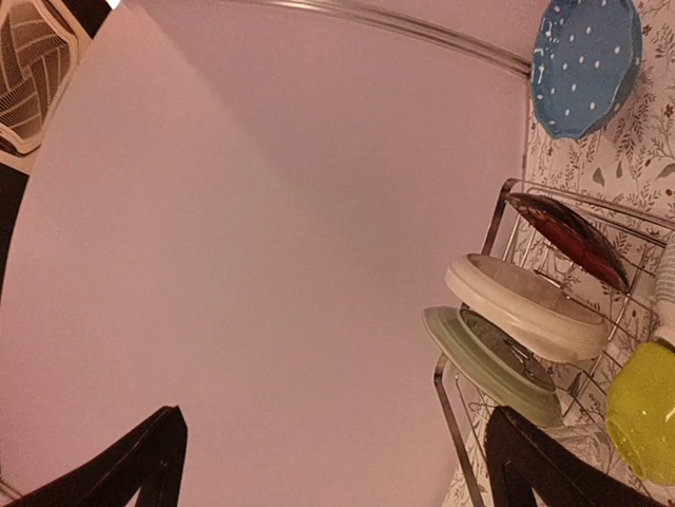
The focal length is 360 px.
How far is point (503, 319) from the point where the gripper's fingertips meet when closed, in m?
0.206

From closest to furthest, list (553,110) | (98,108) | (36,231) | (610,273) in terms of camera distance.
(610,273), (553,110), (36,231), (98,108)

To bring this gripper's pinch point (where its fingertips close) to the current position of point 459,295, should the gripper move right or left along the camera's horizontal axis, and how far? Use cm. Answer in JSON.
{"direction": "right", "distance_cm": 10.7}

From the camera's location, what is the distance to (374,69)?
61.2 centimetres

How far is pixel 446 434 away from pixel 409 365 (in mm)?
151

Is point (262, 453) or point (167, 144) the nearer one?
point (262, 453)

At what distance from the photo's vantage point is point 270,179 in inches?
22.71

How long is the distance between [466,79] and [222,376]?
2.307 feet

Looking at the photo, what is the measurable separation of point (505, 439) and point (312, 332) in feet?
1.604

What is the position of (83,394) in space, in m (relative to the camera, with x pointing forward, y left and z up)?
(0.510, 0.456, -0.265)

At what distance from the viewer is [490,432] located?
91 mm

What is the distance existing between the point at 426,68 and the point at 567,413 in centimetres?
62.0

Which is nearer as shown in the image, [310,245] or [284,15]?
[310,245]

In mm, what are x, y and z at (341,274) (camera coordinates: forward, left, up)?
(568, -11, -40)

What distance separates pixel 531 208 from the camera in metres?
0.295

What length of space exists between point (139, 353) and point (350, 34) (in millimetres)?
701

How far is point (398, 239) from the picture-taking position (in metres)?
0.580

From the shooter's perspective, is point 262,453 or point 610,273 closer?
point 610,273

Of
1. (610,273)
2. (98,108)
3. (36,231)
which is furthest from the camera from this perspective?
(98,108)

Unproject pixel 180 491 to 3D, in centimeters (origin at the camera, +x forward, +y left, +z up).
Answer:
(51.3, 28.0, -44.2)

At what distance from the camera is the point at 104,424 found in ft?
1.674

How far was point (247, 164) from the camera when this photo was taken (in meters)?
0.577

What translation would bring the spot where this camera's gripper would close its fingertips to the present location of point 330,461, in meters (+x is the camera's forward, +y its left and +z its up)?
(0.442, 0.006, -0.305)

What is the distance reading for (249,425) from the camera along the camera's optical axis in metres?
0.535

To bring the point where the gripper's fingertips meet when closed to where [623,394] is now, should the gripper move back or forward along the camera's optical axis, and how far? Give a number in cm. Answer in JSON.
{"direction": "forward", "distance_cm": 7.8}

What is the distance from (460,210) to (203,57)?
1.826 ft

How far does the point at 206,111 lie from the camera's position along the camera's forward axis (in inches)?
22.90
